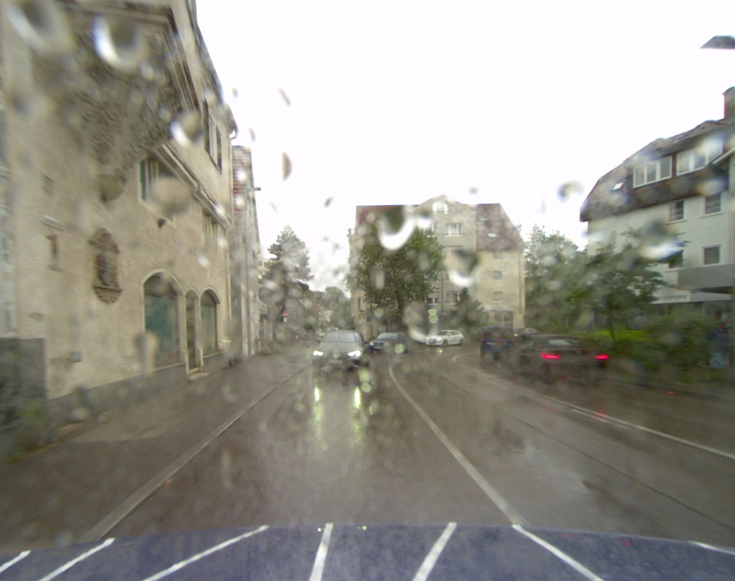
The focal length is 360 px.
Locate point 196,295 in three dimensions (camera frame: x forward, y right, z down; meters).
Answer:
(10.28, -5.02, 0.16)

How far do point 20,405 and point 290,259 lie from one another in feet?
172

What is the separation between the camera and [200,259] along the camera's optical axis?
35.3 feet

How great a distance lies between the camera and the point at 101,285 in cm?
561

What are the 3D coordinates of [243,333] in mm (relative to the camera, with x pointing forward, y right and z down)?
(16308, -5770, 1977)

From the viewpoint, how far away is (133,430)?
524cm

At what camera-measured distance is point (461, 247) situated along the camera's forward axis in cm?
4549

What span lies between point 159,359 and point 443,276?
3945 cm

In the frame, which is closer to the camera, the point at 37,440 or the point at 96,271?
the point at 37,440

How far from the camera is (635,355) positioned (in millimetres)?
11265

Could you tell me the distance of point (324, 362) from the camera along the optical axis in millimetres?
12428

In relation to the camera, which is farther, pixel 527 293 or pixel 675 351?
pixel 527 293

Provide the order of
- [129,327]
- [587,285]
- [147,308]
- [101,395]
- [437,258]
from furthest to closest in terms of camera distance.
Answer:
[437,258] > [587,285] > [147,308] > [129,327] > [101,395]

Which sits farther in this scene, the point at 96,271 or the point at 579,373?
the point at 579,373

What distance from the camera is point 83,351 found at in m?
5.02

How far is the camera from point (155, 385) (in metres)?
7.21

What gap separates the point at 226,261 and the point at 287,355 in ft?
27.3

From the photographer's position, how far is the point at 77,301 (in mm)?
4981

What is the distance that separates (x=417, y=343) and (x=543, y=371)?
88.0 feet

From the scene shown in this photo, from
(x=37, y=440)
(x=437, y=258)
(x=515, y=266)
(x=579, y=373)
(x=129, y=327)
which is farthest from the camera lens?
(x=515, y=266)

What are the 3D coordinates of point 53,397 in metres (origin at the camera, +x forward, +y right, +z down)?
(4.29, -4.17, 1.40)

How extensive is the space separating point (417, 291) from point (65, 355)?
1345 inches

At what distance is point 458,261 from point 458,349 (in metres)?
19.6
